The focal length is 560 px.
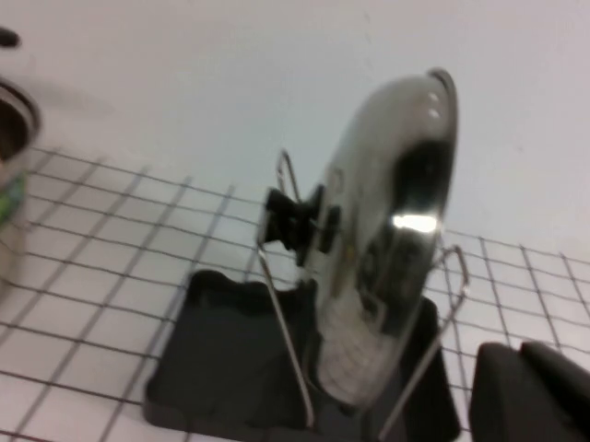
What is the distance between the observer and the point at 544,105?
1.683 ft

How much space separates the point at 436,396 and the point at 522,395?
0.341 metres

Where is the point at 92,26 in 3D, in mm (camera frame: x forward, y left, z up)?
(524, 186, 193)

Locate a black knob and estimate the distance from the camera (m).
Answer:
(290, 222), 0.337 m

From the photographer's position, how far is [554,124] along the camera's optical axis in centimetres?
52.3

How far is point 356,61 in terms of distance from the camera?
507mm

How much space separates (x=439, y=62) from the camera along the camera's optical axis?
500 millimetres

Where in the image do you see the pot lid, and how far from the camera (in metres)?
[387, 231], 0.238 metres

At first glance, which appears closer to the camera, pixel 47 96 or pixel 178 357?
pixel 178 357

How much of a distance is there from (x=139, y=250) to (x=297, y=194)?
0.584 feet

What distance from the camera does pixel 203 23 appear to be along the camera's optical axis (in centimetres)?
50.5

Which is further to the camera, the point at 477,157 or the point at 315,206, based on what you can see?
the point at 477,157

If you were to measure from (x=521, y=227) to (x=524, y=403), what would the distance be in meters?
0.550

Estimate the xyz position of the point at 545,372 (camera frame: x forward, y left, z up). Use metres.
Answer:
(0.100, -0.045, -0.025)

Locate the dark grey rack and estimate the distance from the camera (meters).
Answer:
(222, 360), 0.412 meters

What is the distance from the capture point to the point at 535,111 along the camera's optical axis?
518mm

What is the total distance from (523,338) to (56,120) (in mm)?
507

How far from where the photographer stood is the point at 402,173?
9.11 inches

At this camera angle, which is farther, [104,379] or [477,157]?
[477,157]

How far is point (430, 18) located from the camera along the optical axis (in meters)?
0.478
